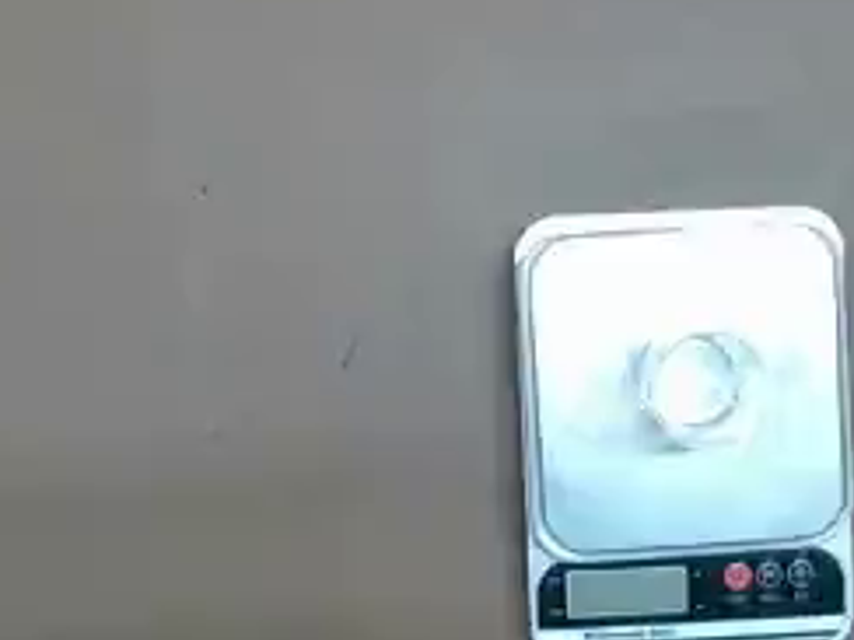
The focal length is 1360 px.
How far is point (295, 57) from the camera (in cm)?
61.2
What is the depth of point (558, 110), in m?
0.62
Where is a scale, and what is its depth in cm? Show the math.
Location: (684, 375)
Edge pixels: (526, 443), (847, 429)
Size in the image = √((847 − 526)² + (443 − 429)²) = 321 px
Real size ≈ 14.2 cm
Distance = focal length × real size / size in the image = 1360 × 14.2 / 321 = 60.2 cm
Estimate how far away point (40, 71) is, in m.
0.61
